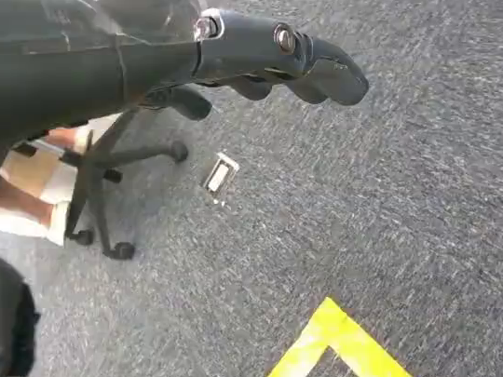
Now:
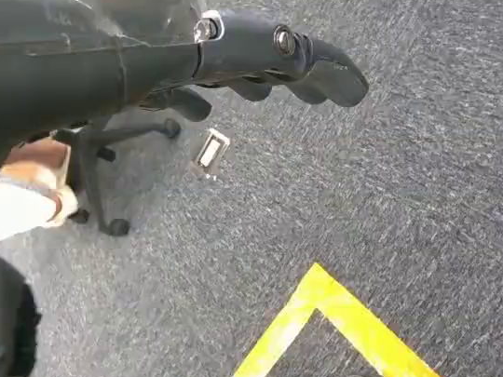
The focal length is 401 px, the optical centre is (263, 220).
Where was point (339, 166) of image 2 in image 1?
[353, 196]
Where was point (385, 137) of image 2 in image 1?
[401, 167]
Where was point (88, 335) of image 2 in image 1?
[89, 362]
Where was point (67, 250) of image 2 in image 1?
[70, 272]
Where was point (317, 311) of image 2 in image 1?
[329, 349]
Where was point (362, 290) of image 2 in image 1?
[378, 329]
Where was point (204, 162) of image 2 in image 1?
[212, 187]
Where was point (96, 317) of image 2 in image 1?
[98, 343]
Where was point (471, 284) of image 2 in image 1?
[496, 328]
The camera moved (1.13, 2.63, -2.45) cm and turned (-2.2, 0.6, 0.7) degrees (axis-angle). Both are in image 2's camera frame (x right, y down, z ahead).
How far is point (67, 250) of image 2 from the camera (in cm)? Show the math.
Same point in image 1: (70, 272)
Lens distortion: small
Without the rotation = (70, 272) rotated by (2.2, -0.6, -0.7) degrees = (66, 259)
Disparity in y = 259 - 250 = 9 px, too small to triangulate
Depth by eye ≈ 129.9 cm
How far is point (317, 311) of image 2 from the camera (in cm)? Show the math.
Same point in image 1: (329, 349)
Lens distortion: small
Without the rotation = (329, 349) rotated by (2.2, -0.6, -0.7) degrees = (325, 331)
Disparity in y = 331 - 311 = 20 px
Pixels from centre = 331 - 220 = 111 px
Depth = (focal length · move down - pixels from centre · move ahead) / disparity = (401 · 2.63 - 111 · (-2.45)) / 20 = (1054.63 - (-271.95)) / 20 = 1326.58 / 20 = 66.3 cm
